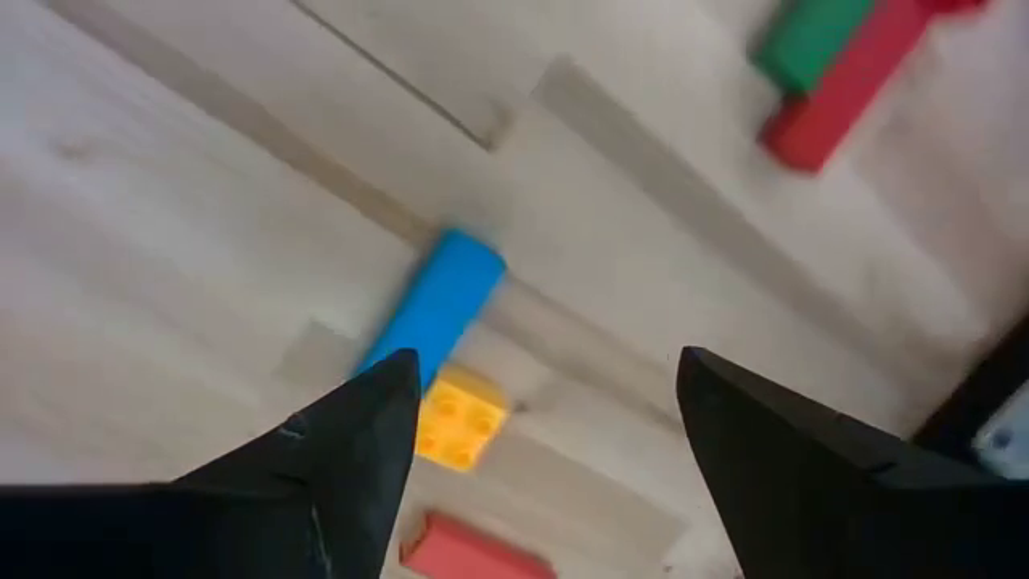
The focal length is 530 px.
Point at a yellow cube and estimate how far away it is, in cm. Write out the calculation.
Location: (462, 415)
Opposite edges: (437, 462), (481, 376)
Apparent size = √((481 - 437)² + (462 - 376)²) = 97 px
Actual size ≈ 3.7 cm
Distance from the camera = focal length · actual size / apparent size = 530 · 3.7 / 97 = 20.2 cm
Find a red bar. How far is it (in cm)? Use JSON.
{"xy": [809, 127], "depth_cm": 19.6}
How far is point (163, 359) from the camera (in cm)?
18.9
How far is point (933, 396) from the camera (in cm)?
27.6
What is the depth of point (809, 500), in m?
0.069
